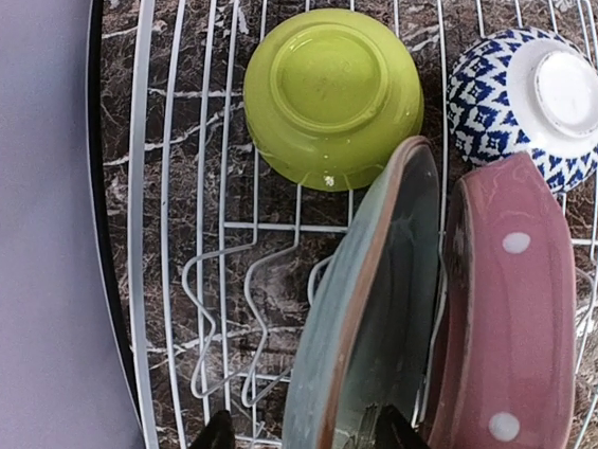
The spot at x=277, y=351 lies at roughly 26 centimeters from the camera.
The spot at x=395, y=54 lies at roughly 17 centimeters from the camera.
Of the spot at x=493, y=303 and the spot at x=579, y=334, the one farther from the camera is the spot at x=579, y=334.
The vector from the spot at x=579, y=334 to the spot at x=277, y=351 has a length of 25 centimeters.
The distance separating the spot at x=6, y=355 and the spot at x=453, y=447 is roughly 29 centimeters.
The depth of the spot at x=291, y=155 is 19 centimeters.
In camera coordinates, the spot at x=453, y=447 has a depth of 7 centimeters.
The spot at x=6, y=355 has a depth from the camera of 20 centimeters.
